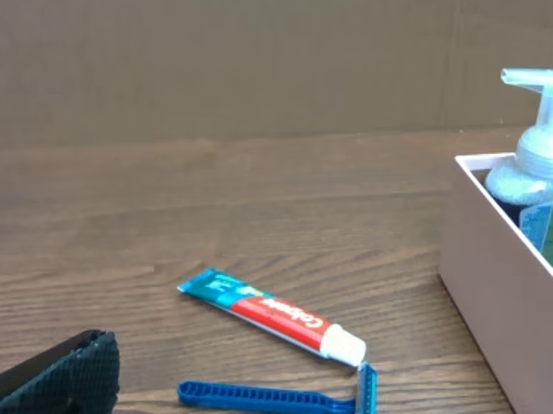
**Could you tell me how far to the left or right the blue razor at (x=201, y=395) is from the fingers?
Options: 8.2 centimeters to the left | 8.2 centimeters to the right**
8.2 centimeters to the left

**Left or right: which way must the jaws travel to line up with the toothpaste tube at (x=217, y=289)?
Options: right | left**
left

**Would a 20 centimeters advance of the TCP along its approach vector fall short of the blue razor?
Options: No | Yes**
No

**tcp to the toothpaste tube along the approach axis, how far
Options: 20.9 centimeters | 12.2 centimeters**
20.9 centimeters

**Up-down offset from the TCP line to the blue razor, per the wrist camera?
Options: 15.4 centimeters down | 15.4 centimeters up**
15.4 centimeters down

